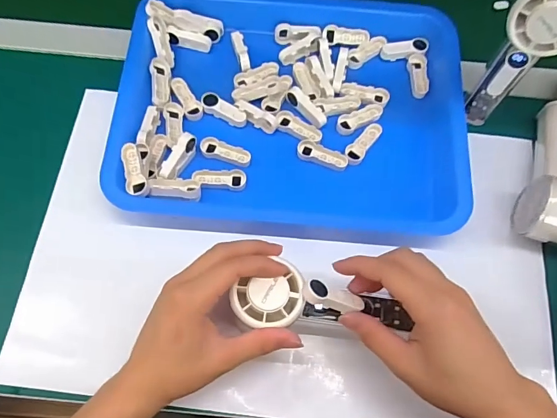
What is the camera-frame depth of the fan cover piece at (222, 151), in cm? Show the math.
Opposite edges: (199, 144), (251, 158)
Physical size across the view: about 5.2 cm
Apparent size = sqrt((251 - 199)^2 + (158 - 144)^2) = 54 px
Focal length: about 400 px
Depth = focal length * physical size / apparent size = 400 * 5.2 / 54 = 38.5 cm
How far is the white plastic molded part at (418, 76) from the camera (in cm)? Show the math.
Opposite edges: (415, 53), (420, 99)
Physical size across the view: about 4.9 cm
Apparent size = sqrt((420 - 415)^2 + (99 - 53)^2) = 46 px
Depth = focal length * physical size / apparent size = 400 * 4.9 / 46 = 42.6 cm
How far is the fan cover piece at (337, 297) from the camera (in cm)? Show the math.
Opposite edges: (303, 288), (363, 308)
Physical size across the view: about 4.7 cm
Apparent size = sqrt((363 - 303)^2 + (308 - 288)^2) = 63 px
Depth = focal length * physical size / apparent size = 400 * 4.7 / 63 = 29.8 cm
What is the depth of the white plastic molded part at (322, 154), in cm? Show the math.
Opposite edges: (297, 146), (348, 163)
Physical size across the view: about 5.2 cm
Apparent size = sqrt((348 - 297)^2 + (163 - 146)^2) = 54 px
Depth = focal length * physical size / apparent size = 400 * 5.2 / 54 = 38.5 cm
